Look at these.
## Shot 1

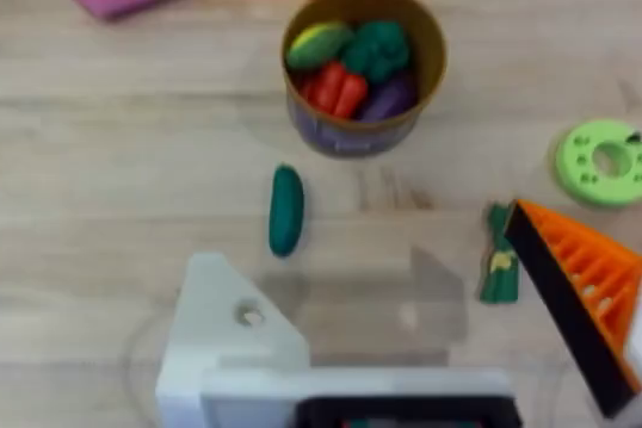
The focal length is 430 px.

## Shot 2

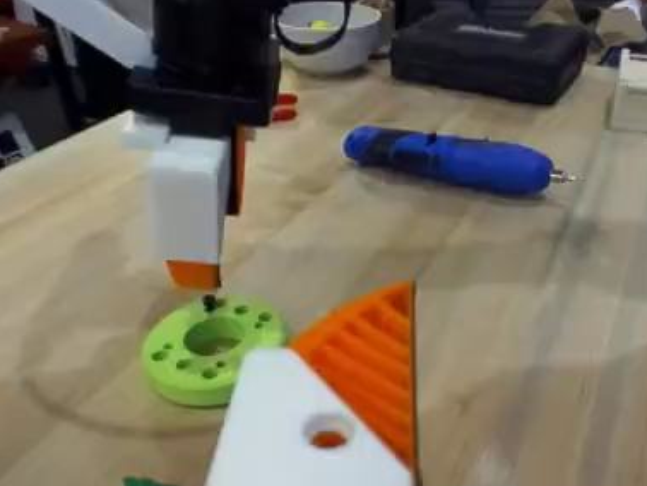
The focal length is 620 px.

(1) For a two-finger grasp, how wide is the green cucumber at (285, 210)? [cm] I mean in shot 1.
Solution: 3.3 cm
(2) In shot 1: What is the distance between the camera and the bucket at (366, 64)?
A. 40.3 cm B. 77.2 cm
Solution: A
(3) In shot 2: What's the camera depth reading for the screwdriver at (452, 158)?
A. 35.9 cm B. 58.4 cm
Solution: B
